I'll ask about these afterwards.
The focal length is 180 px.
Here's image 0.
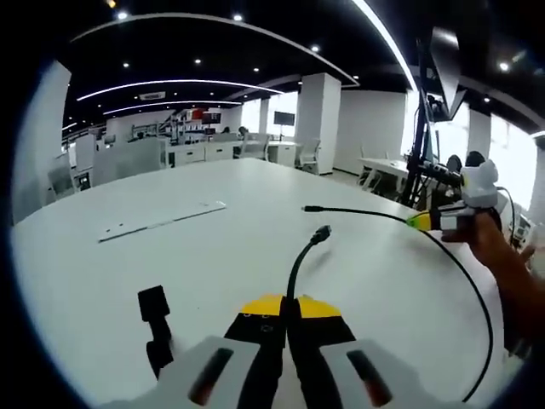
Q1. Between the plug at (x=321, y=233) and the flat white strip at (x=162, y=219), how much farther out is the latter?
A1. Approx. 73 mm

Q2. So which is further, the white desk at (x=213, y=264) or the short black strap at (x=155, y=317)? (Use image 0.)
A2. The white desk

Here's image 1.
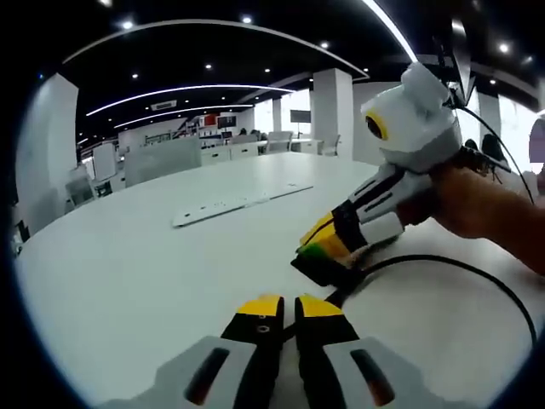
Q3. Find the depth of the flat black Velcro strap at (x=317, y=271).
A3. Approx. 160 mm

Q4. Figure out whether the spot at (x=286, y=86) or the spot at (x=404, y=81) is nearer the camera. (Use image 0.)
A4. The spot at (x=404, y=81)

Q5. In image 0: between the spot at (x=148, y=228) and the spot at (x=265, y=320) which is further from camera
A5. The spot at (x=148, y=228)

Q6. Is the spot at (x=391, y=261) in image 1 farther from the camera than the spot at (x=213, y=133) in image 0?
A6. No

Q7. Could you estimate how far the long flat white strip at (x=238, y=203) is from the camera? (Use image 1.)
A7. Approx. 326 mm

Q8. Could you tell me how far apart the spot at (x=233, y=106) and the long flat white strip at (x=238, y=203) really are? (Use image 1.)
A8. Approx. 7199 mm

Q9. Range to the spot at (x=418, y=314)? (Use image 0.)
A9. Approx. 139 mm

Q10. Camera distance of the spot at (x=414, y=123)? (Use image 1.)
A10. Approx. 88 mm

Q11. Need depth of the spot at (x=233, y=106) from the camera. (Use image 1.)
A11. Approx. 5962 mm

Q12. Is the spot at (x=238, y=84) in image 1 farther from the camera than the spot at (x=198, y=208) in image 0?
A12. Yes

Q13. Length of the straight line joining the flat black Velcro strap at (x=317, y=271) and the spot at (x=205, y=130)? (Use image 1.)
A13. Approx. 6769 mm

